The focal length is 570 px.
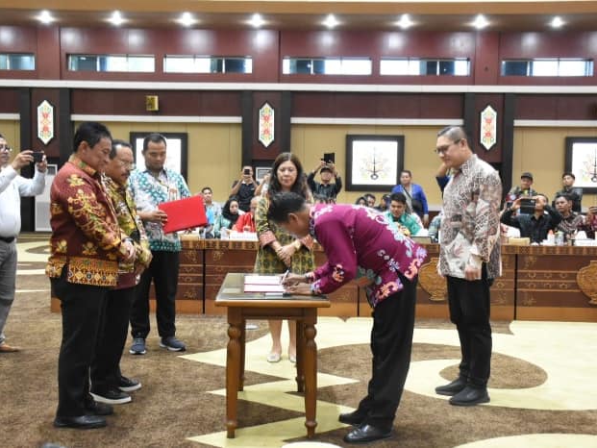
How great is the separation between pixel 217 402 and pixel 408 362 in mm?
1064

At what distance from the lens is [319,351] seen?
161 inches

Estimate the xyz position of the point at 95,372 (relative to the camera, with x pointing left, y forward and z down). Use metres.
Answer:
(1.06, 2.97, 0.78)

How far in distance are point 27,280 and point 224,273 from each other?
116 inches

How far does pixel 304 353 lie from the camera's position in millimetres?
2551

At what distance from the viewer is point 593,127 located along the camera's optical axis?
445 inches

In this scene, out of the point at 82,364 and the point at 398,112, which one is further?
the point at 398,112

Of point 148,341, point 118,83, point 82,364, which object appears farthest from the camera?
point 118,83

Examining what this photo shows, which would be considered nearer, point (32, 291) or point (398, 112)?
point (32, 291)

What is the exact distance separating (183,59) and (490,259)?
977 centimetres

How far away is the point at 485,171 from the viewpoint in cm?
300

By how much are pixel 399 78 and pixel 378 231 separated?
9.61 m

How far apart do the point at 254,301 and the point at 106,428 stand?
970mm

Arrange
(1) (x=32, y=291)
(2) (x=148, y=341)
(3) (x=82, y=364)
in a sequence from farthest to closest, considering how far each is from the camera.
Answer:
1. (1) (x=32, y=291)
2. (2) (x=148, y=341)
3. (3) (x=82, y=364)

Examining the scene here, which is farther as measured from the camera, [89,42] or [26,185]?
[89,42]

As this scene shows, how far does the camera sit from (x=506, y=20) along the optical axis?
35.3 ft

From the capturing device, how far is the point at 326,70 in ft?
37.7

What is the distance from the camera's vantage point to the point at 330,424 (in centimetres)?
275

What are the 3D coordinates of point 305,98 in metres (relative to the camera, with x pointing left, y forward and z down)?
(-0.13, 11.42, -2.51)

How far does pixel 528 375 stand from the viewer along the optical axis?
3618 millimetres

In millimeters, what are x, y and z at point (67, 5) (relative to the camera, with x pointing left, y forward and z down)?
(4172, 10224, -3955)

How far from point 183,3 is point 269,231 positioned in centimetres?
799

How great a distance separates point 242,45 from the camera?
11.5m
